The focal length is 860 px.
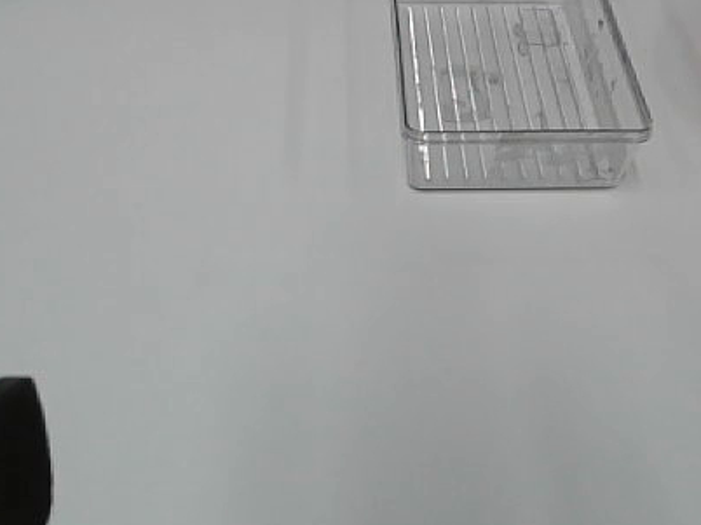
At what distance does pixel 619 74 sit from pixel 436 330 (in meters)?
0.189

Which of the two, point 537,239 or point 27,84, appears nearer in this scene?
point 537,239

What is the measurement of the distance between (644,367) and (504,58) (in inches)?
9.05

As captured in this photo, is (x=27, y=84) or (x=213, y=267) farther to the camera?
(x=27, y=84)

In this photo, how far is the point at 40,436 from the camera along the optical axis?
12.3 cm

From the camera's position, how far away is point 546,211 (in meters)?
0.467

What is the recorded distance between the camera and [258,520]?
367mm

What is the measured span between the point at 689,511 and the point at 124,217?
309mm

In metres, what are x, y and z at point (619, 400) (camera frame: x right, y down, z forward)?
(0.125, 0.063, 0.398)

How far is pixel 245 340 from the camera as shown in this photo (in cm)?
41.8

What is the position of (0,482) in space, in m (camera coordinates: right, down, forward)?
(-0.043, 0.027, 0.111)

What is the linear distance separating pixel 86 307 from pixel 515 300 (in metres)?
0.211

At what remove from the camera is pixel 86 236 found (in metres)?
0.456

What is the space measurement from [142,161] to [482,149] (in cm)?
19.0

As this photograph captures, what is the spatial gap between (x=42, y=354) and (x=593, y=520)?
0.845 feet

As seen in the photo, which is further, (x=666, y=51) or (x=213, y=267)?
(x=666, y=51)

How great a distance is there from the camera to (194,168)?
48.6 centimetres

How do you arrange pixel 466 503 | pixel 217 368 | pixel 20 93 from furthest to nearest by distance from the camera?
1. pixel 20 93
2. pixel 217 368
3. pixel 466 503

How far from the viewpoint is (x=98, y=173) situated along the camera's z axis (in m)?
0.483

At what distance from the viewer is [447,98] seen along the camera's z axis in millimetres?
522

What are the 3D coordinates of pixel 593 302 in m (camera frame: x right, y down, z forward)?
(0.123, 0.020, 0.431)

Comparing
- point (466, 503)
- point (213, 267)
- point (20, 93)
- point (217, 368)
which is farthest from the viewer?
point (20, 93)

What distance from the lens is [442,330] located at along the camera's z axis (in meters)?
0.422
